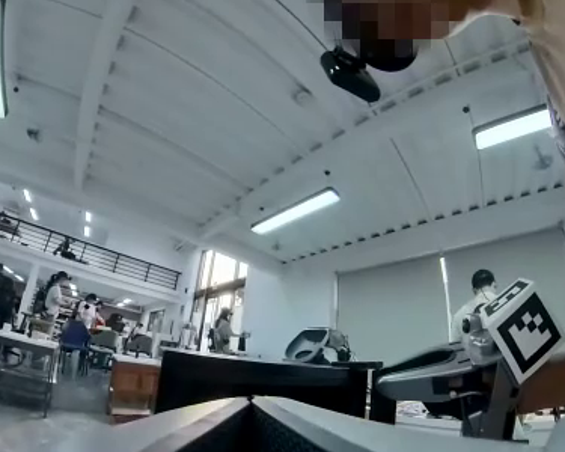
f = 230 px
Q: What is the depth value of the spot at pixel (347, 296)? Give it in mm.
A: Approx. 3636 mm
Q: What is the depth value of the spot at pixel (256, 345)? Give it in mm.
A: Approx. 4159 mm
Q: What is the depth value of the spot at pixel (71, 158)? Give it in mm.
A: Approx. 2110 mm
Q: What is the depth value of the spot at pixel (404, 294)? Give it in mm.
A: Approx. 3092 mm
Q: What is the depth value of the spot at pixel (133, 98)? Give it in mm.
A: Approx. 1668 mm
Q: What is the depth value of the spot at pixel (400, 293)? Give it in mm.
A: Approx. 3144 mm
